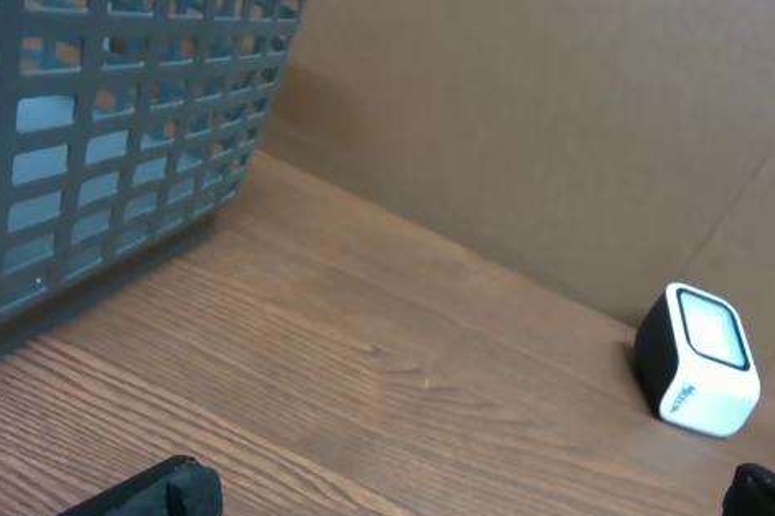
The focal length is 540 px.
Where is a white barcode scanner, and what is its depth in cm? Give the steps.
Pixel: (698, 371)
Edges: (634, 339), (759, 381)
Apparent size = √((759 − 634)² + (381 − 339)²) = 132 px
Physical size ≈ 12.0 cm
Depth = focal length × physical size ÷ apparent size = 540 × 12.0 ÷ 132 = 49.1 cm
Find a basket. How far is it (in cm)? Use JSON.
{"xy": [108, 93], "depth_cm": 24.0}
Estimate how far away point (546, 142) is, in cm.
57.7
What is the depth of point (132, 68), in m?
0.24
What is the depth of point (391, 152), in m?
0.62
